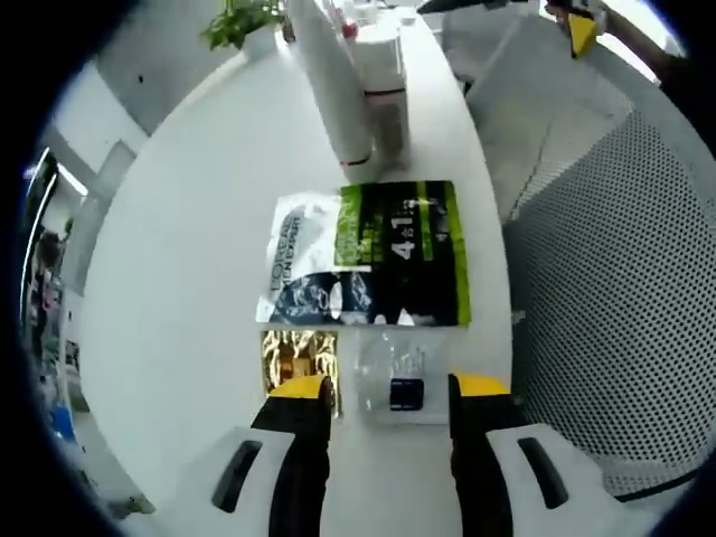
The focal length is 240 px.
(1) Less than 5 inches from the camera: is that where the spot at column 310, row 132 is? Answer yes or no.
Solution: no
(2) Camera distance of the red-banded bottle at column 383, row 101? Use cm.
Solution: I'd say 12.2 centimetres.
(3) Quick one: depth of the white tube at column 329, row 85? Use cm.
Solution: I'd estimate 9.7 centimetres.
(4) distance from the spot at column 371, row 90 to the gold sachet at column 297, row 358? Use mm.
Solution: Looks like 187 millimetres.
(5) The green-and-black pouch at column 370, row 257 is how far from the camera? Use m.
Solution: Roughly 0.169 metres from the viewpoint.
